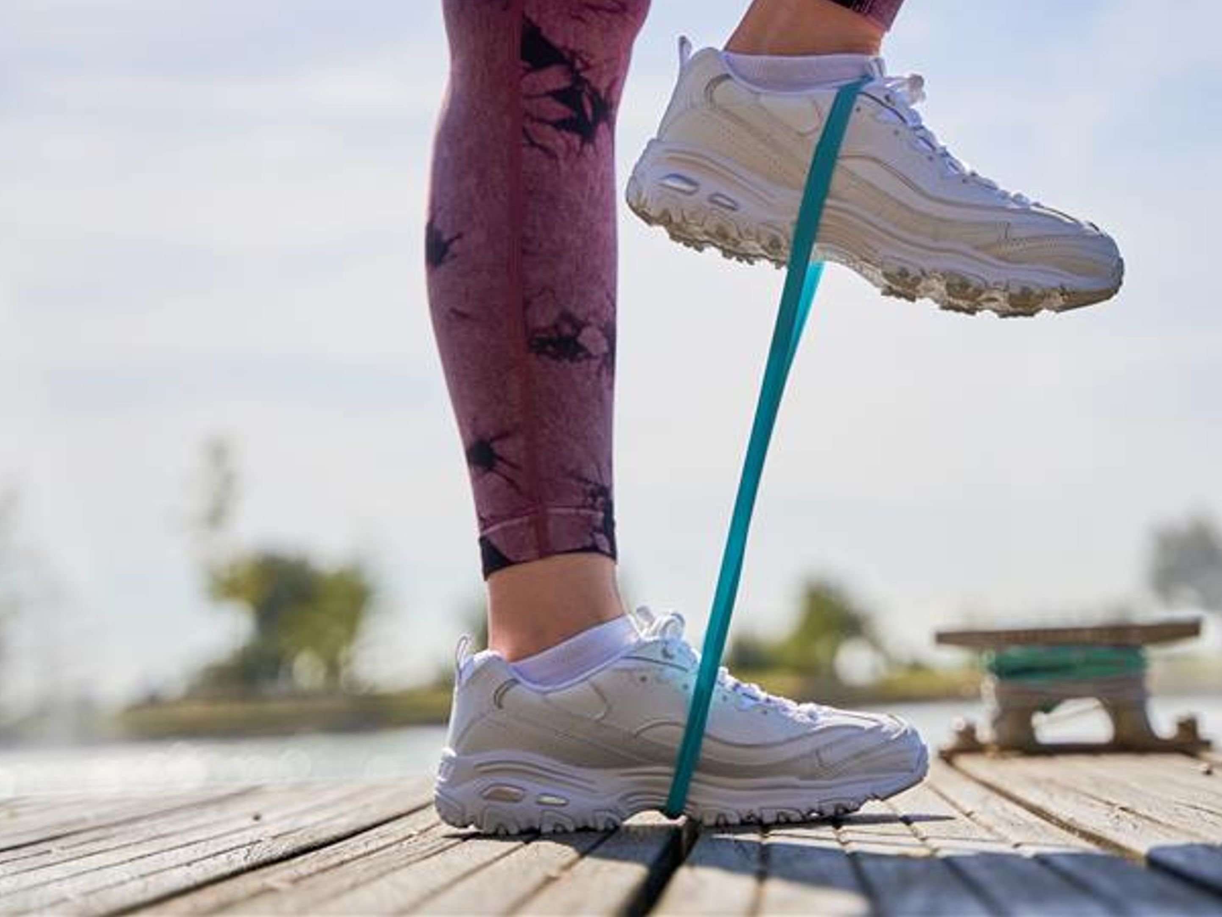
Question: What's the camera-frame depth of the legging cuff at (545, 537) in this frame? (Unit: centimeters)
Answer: 129.4

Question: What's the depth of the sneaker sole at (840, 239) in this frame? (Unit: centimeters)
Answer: 132.0

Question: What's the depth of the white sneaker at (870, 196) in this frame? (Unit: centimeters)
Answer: 131.5

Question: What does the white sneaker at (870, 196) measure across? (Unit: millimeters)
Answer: 104

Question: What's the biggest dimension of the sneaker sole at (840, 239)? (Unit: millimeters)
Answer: 270

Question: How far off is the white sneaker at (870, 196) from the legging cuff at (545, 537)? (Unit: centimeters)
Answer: 25.5

